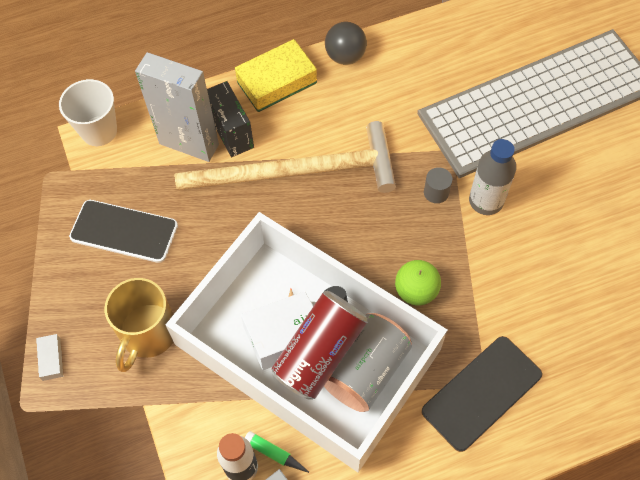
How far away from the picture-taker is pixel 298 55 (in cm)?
134.1

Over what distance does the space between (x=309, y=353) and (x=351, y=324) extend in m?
0.061

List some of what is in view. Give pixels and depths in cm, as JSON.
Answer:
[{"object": "cup", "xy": [88, 108], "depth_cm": 131.8}, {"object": "can", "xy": [319, 345], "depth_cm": 102.7}]

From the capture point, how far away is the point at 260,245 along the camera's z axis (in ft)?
4.020

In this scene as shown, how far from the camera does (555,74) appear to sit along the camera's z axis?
134.3cm

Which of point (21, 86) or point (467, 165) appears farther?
point (21, 86)

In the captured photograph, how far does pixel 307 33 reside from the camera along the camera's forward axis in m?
2.376

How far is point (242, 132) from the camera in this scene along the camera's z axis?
126.0 cm

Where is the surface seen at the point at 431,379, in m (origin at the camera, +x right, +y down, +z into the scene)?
(0.148, 0.185, 1.143)

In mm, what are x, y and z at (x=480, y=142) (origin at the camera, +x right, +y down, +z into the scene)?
(241, -146, 1289)

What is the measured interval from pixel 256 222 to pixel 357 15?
1387 millimetres

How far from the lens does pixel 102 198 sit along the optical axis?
1274mm

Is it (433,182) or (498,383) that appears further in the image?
(433,182)

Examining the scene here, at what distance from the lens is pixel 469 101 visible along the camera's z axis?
132.3 centimetres

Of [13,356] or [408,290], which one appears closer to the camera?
[408,290]

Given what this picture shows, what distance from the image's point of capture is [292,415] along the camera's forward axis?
1.060 meters

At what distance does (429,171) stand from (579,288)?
0.266 metres

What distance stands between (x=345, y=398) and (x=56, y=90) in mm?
1538
